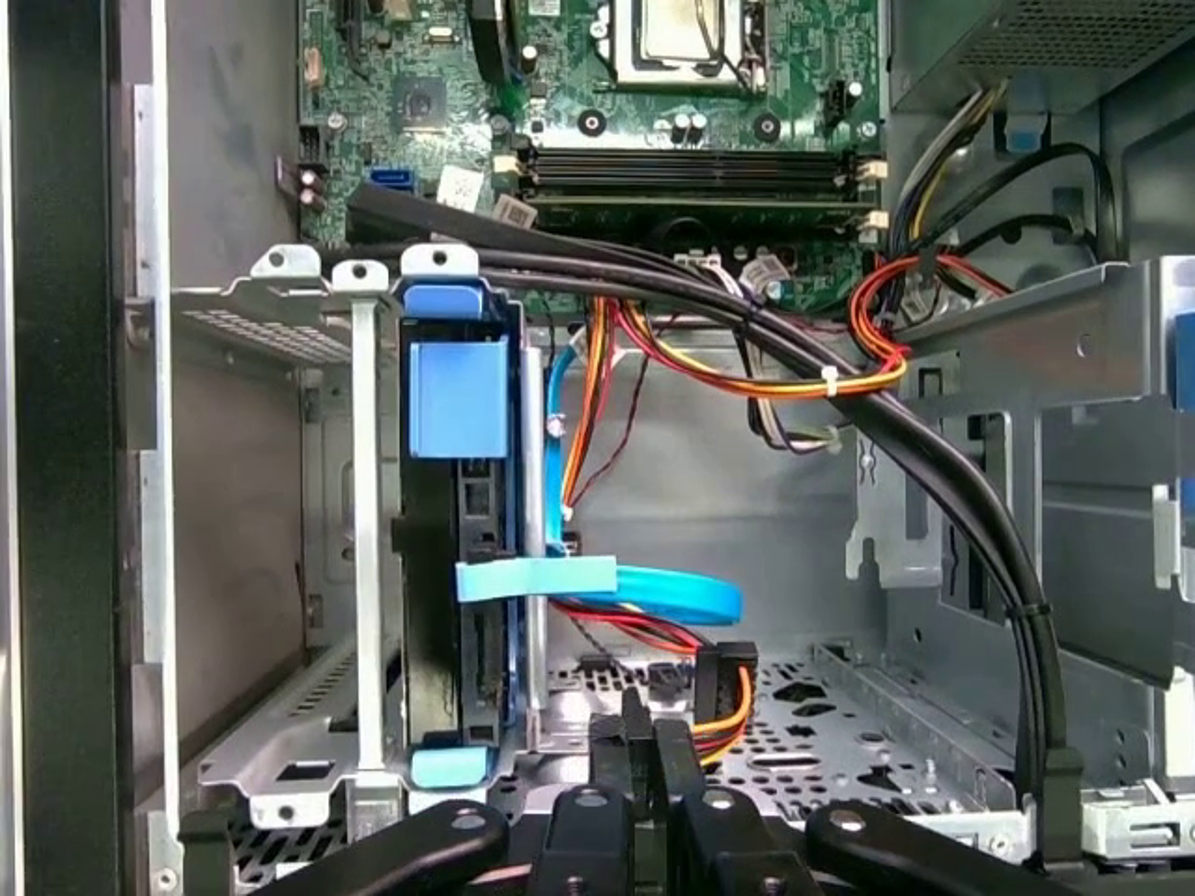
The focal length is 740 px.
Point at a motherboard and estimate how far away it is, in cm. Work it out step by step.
Location: (661, 126)
Edge pixels: (299, 156), (878, 156)
Size in the image = 878 - 299 = 579 px
True size: about 23.8 cm
Depth = focal length * true size / size in the image = 740 * 23.8 / 579 = 30.4 cm
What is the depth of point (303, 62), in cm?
30.1
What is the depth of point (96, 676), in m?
0.146
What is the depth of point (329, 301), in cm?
18.9
